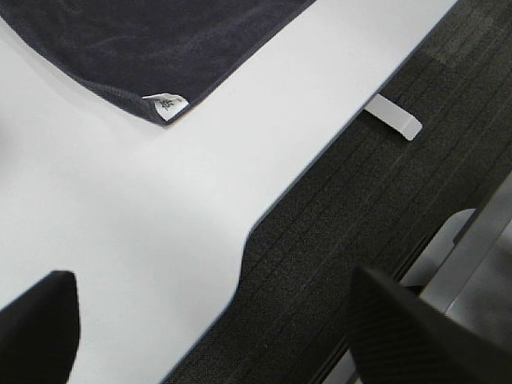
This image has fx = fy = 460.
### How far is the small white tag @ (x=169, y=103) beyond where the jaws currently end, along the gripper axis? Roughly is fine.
0.28 metres

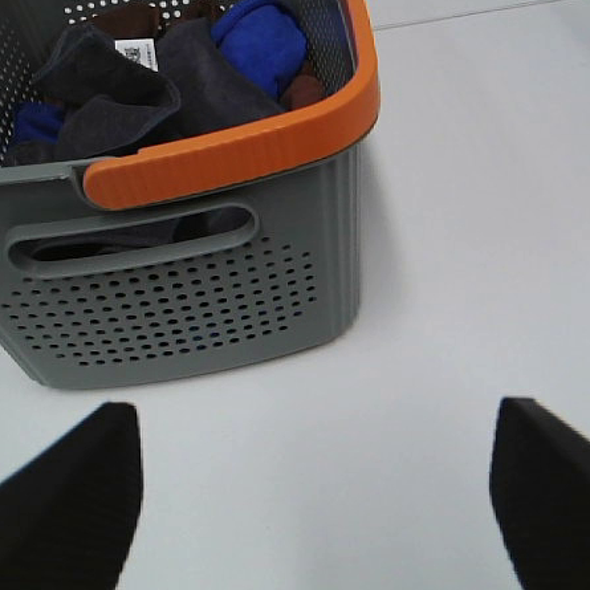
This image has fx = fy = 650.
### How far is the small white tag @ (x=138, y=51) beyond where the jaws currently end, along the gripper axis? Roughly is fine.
0.37 metres

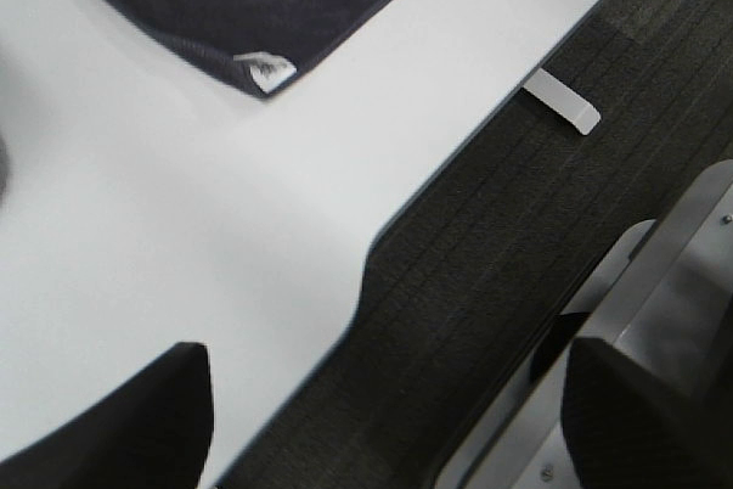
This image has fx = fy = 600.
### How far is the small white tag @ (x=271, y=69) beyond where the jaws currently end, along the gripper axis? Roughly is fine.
0.29 metres

